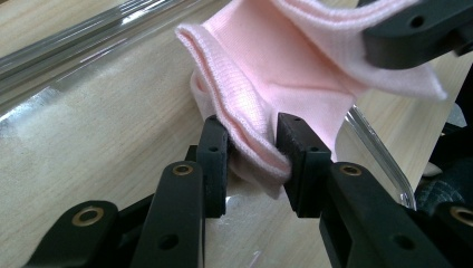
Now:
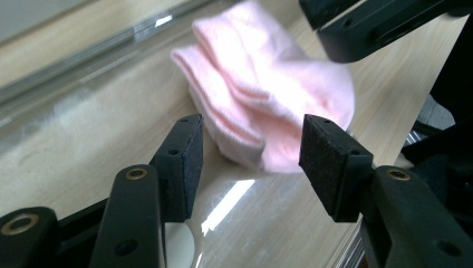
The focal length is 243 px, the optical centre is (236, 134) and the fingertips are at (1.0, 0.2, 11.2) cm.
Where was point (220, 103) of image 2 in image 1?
[235, 106]
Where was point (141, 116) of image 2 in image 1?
[127, 123]
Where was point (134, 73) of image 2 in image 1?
[117, 67]
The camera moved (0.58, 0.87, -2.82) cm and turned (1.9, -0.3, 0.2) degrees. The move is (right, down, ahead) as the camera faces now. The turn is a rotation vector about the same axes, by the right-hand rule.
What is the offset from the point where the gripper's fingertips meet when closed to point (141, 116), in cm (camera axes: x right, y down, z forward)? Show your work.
Same point in image 1: (127, 123)
Lens distortion: small
With the camera's turn undone = (127, 123) rotated by (-1.9, 0.3, -0.2) degrees = (129, 131)
Disparity in y = 131 - 116 = 15 px
Pixels from centre = 131 - 134 = -3 px
Depth = (focal length * move down - pixels from centre * move ahead) / disparity = (243 * 0.87 - (-3) * (-2.82)) / 15 = (211.41 - 8.46) / 15 = 202.95 / 15 = 13.5 cm
Right of the camera = (x - centre x) * depth / focal length = (141 - 236) * 13.5 / 243 = -5.3 cm
Down from the camera = (y - centre y) * depth / focal length = (116 - 134) * 13.5 / 243 = -1.0 cm
From the fingertips = (right, down, depth) - fingertips = (-5.3, -1.0, 13.5) - (1.0, 0.2, 11.2) = (-6.3, -1.2, 2.3) cm
Would closing now pinch that exact spot? no
